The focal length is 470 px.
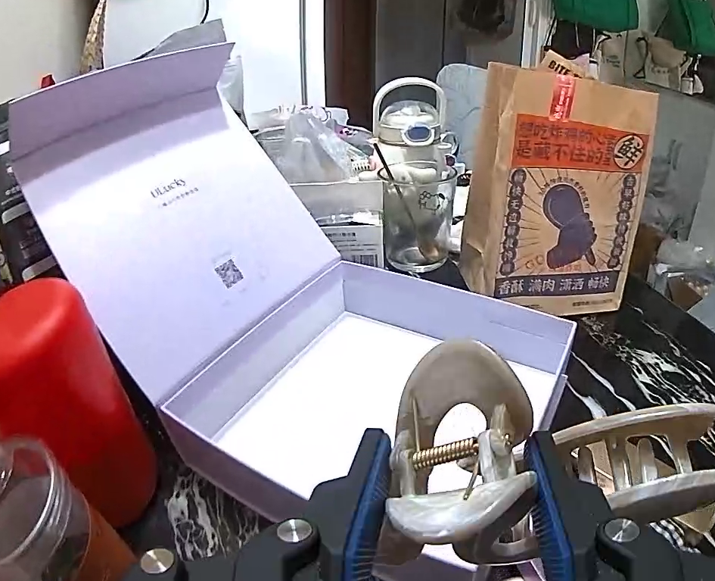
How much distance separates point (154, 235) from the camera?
1.084 feet

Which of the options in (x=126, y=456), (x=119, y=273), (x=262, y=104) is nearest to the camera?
(x=126, y=456)

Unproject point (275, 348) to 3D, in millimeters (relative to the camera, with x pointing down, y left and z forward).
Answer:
(47, 69, 378)

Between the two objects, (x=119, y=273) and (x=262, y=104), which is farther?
(x=262, y=104)

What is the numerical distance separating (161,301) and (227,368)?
69mm

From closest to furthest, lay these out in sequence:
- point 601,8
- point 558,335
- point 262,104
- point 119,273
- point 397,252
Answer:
1. point 119,273
2. point 558,335
3. point 397,252
4. point 262,104
5. point 601,8

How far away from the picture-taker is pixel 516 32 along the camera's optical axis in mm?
1809

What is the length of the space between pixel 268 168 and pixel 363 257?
0.137 metres

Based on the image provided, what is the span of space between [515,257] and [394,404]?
0.557 ft

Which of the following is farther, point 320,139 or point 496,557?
point 320,139

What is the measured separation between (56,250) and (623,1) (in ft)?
7.132

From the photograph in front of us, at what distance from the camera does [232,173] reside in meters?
0.399

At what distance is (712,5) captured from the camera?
1.633 meters

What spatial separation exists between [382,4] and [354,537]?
4.049 m

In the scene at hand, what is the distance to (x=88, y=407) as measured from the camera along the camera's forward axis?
0.764ft

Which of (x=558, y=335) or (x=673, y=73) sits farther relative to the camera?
(x=673, y=73)

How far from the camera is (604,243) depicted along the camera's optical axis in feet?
1.283

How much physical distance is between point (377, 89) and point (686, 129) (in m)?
2.614

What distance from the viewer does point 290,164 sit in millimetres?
517

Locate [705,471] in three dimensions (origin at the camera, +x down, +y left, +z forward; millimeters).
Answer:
(45, -85, 85)

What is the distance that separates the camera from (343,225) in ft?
1.572

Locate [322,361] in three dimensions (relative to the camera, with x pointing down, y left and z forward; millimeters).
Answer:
(61, 31, 398)

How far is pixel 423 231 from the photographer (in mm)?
542
